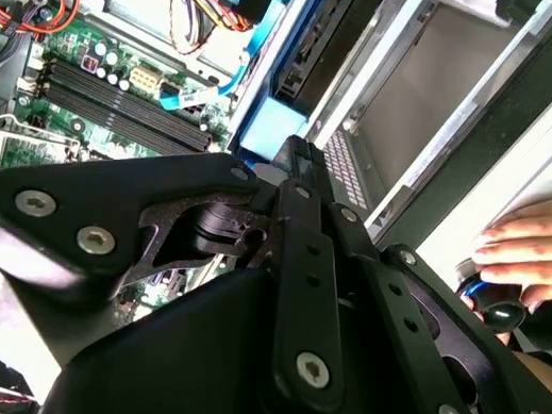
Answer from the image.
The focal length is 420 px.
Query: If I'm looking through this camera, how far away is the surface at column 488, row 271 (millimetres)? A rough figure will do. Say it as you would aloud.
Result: Four hundred two millimetres
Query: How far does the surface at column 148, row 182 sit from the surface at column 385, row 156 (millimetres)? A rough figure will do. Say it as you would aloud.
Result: One hundred ninety-eight millimetres
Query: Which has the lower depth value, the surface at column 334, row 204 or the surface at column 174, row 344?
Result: The surface at column 174, row 344
